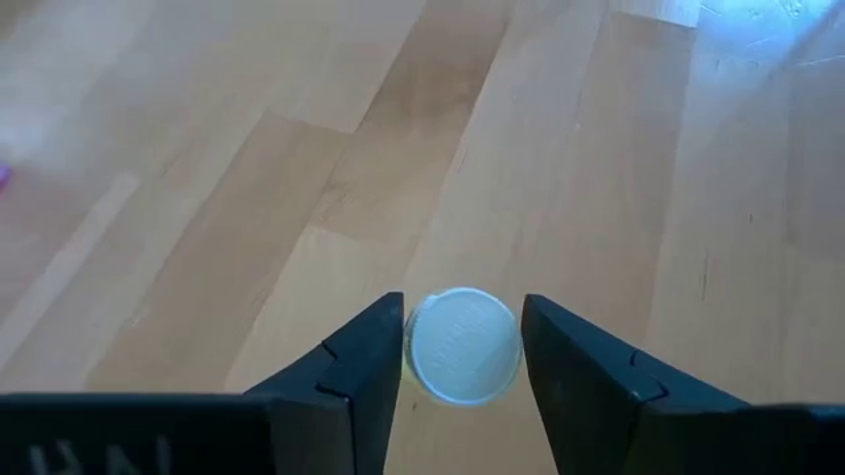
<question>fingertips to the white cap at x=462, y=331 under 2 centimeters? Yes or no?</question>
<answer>Yes.</answer>
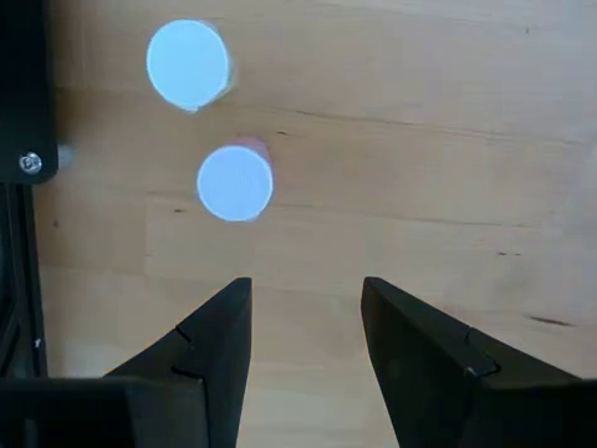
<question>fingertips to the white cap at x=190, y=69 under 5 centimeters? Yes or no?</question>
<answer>No.</answer>
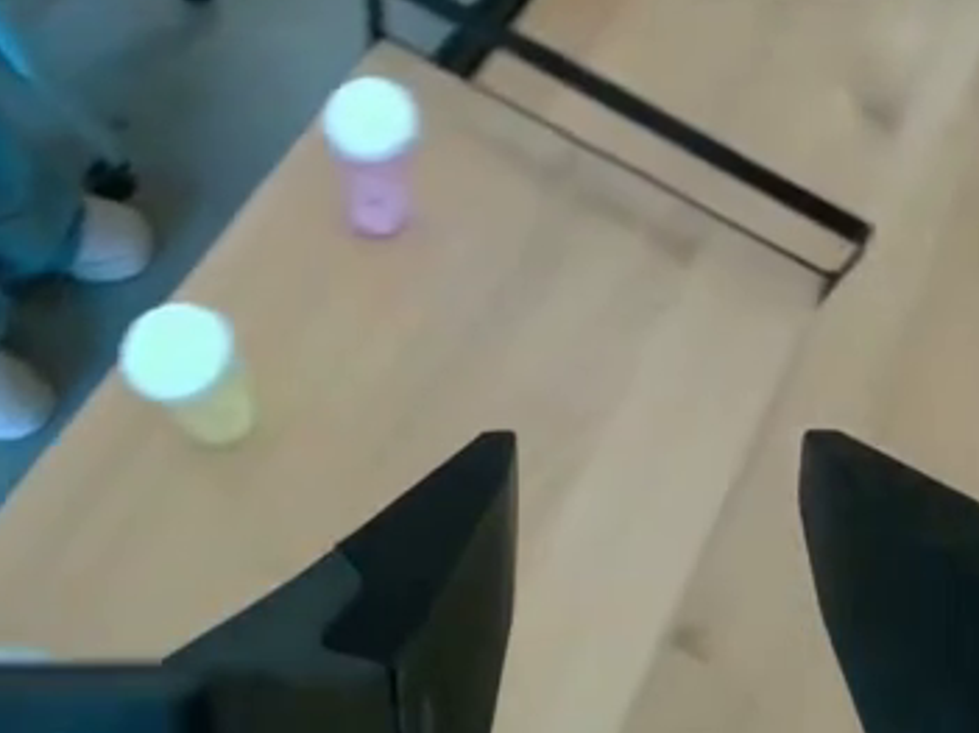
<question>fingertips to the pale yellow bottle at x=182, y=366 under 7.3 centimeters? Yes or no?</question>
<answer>No.</answer>
